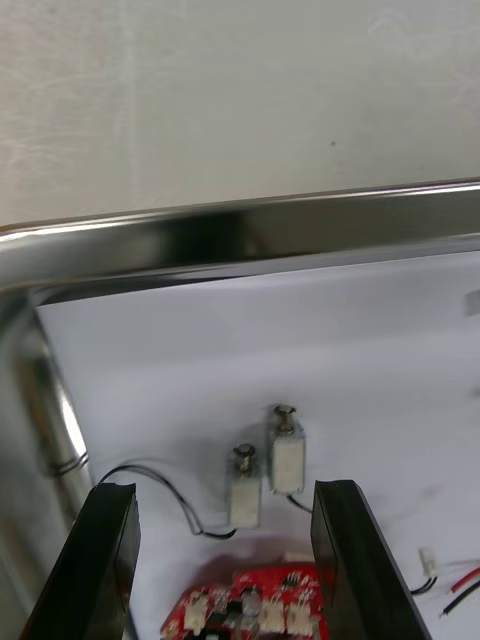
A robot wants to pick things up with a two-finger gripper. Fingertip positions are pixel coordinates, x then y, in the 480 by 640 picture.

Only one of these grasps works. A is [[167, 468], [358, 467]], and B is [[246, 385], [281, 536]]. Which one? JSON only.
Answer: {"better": "A", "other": "slips"}

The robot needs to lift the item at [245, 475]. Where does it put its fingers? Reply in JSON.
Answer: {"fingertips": [[166, 451], [358, 483]]}

